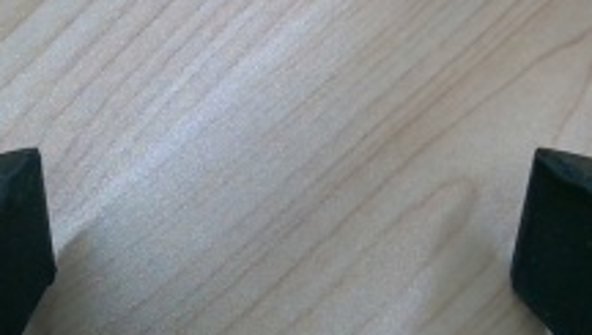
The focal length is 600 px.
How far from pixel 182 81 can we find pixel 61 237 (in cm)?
4.0

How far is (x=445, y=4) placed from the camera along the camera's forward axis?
0.446 feet

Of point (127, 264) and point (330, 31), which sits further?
point (330, 31)

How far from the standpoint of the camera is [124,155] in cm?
11.3

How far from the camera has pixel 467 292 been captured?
0.107m

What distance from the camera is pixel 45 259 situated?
0.290ft

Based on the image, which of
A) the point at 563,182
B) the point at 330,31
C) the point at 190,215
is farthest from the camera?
the point at 330,31

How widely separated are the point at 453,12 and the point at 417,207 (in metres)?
0.048

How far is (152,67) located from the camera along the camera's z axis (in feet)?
0.401

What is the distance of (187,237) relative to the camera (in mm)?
106

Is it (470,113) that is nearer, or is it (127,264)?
(127,264)

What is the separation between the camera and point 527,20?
136 millimetres

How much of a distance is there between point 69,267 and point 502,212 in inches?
3.15

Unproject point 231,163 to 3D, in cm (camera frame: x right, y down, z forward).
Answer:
(-1.3, -0.1, 11.4)

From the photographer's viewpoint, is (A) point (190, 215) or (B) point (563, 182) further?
(A) point (190, 215)

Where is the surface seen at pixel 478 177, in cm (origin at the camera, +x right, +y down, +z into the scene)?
(3.5, 0.2, 11.7)

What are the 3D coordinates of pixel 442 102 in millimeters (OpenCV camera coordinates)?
(29, -13, 124)

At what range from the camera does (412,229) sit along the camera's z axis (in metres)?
0.111

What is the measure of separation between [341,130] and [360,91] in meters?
0.010

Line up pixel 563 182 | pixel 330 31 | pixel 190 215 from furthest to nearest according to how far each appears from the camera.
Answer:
pixel 330 31
pixel 190 215
pixel 563 182

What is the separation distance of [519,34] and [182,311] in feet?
0.302

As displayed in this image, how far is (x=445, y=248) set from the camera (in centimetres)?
11.0
